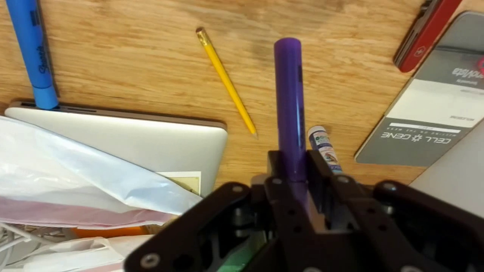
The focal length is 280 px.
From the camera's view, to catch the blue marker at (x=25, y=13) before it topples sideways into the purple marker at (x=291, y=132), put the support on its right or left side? Right.
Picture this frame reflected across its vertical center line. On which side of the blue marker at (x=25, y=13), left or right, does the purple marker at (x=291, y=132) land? Left.
